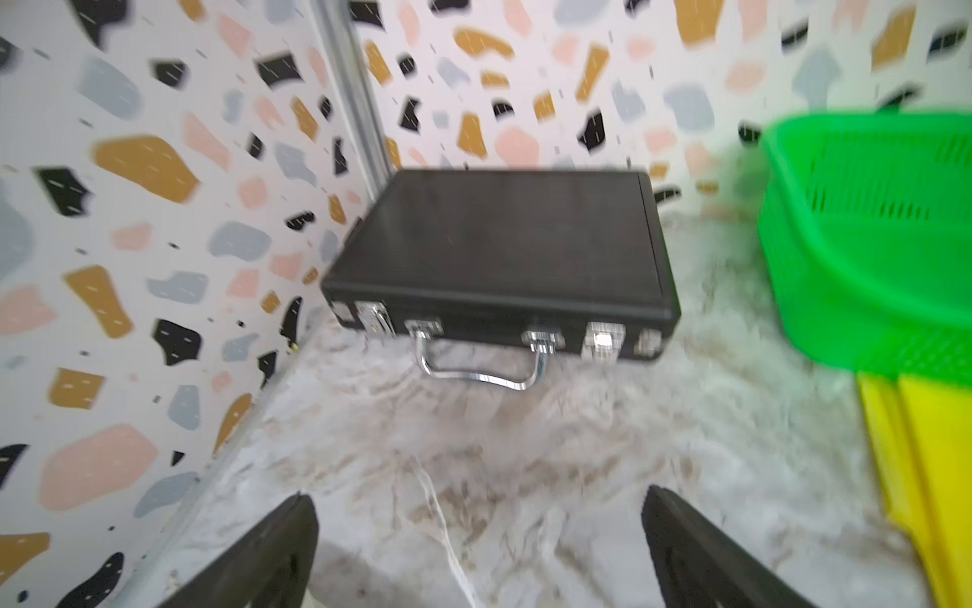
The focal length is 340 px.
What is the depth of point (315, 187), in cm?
39.9
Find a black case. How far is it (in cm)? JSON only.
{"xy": [494, 252], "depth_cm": 30.0}
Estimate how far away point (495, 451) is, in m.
0.253
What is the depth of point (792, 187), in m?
0.259
